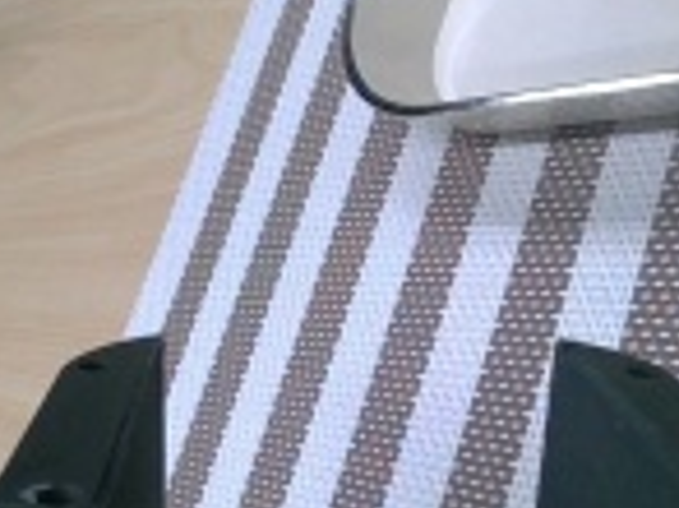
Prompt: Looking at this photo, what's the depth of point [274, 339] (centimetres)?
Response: 19.9

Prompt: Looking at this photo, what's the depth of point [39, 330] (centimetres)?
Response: 26.7

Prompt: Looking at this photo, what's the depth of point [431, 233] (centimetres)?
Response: 18.3

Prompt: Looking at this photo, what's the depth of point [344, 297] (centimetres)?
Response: 19.1

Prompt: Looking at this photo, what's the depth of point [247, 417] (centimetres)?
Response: 19.4

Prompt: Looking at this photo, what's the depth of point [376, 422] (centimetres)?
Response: 17.1

